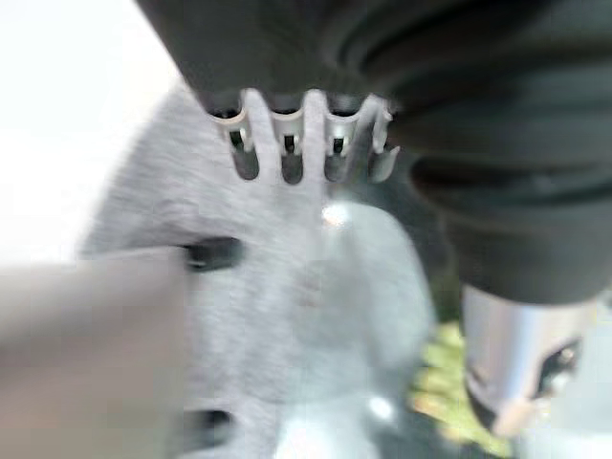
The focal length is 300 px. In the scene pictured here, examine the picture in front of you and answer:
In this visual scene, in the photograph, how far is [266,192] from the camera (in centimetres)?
66.1

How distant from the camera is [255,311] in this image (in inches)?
25.54

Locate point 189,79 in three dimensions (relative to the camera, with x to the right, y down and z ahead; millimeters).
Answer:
(-31, -43, 77)

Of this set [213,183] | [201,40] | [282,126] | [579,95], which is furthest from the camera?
[213,183]

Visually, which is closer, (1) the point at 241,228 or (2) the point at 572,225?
(2) the point at 572,225

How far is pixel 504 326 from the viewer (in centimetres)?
8.4

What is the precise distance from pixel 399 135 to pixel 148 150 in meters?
0.667

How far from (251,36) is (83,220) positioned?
2.186 ft

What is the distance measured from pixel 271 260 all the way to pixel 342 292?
0.603ft

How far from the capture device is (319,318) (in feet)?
2.247

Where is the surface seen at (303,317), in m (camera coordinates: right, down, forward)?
(-0.019, 0.158, 0.675)

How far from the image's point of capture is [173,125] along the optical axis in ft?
2.024

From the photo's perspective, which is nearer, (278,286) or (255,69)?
(255,69)

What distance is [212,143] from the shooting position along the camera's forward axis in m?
0.634

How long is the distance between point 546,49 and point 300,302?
657mm

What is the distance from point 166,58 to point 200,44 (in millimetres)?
712

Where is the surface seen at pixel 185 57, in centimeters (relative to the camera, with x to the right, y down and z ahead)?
(-2.8, -4.2, 6.7)

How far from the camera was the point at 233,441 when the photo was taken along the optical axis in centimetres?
63.2

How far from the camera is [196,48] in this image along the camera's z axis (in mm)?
64

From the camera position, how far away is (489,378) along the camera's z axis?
99 mm

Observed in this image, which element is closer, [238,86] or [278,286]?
[238,86]

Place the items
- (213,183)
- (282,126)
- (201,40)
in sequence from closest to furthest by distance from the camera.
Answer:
(201,40) < (282,126) < (213,183)

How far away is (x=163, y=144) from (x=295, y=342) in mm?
501
